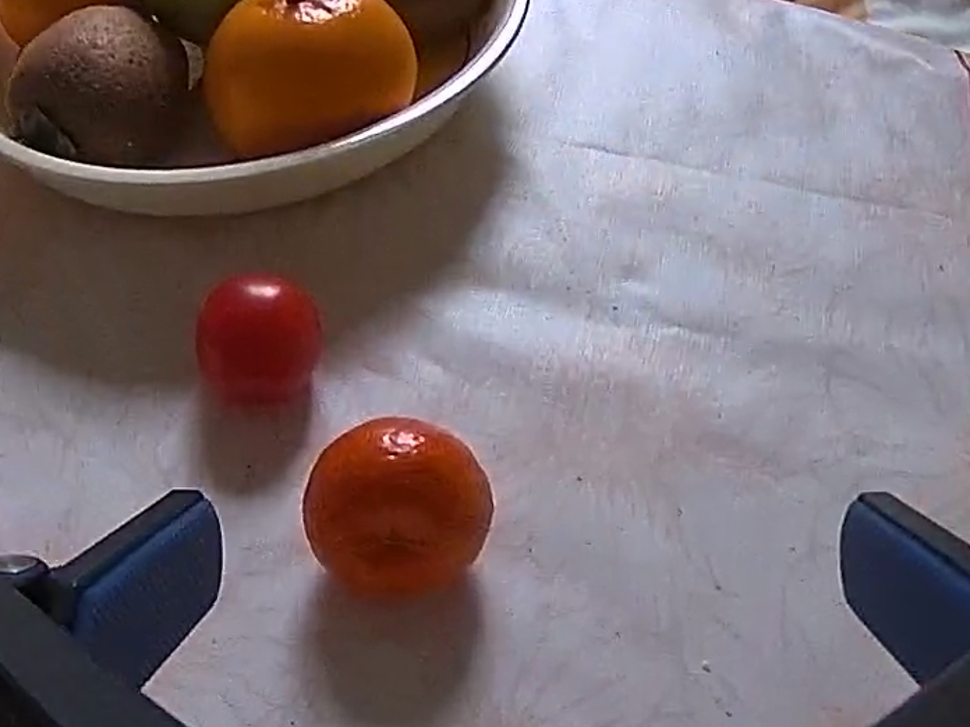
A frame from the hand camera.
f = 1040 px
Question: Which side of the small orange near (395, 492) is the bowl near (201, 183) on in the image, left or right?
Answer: Left

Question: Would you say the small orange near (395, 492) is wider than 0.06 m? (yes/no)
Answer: No

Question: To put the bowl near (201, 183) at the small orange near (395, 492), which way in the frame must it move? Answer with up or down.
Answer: Down

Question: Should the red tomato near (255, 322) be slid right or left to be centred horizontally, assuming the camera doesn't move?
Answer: Right

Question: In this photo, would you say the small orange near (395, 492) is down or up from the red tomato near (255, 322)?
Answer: Down

